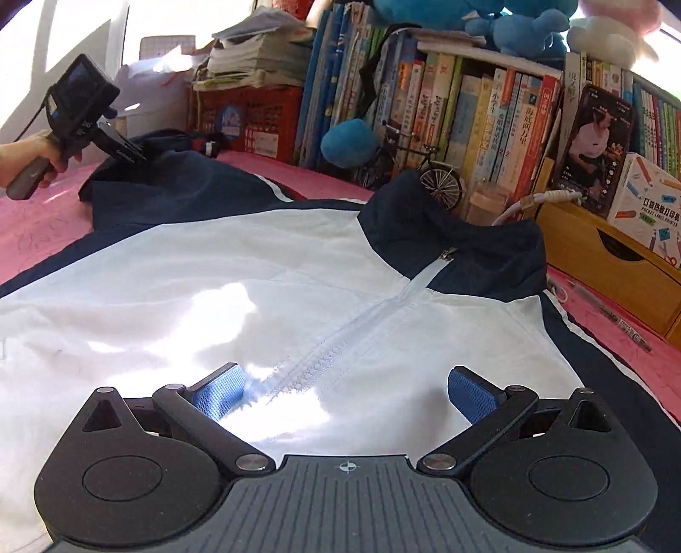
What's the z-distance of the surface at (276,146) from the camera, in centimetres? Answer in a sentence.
In this image, the depth of the surface at (276,146) is roughly 49.7 cm.
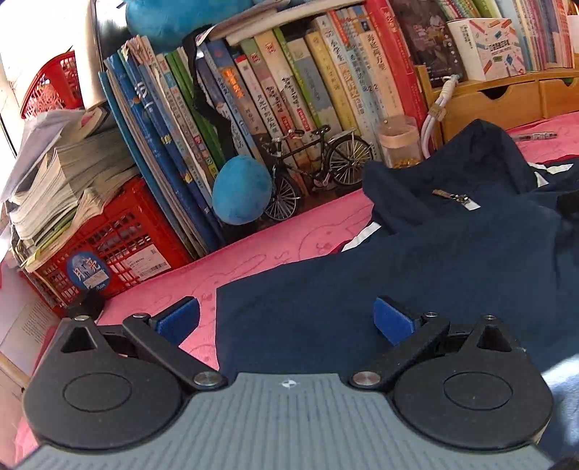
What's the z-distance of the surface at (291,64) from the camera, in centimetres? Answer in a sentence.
In this image, the depth of the surface at (291,64) is roughly 28.4 cm.
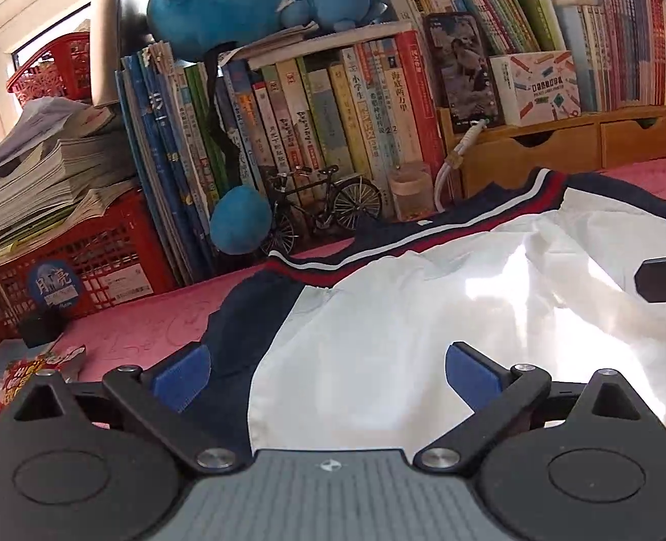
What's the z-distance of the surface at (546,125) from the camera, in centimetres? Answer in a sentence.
In this image, the depth of the surface at (546,125) is roughly 42.0 cm.
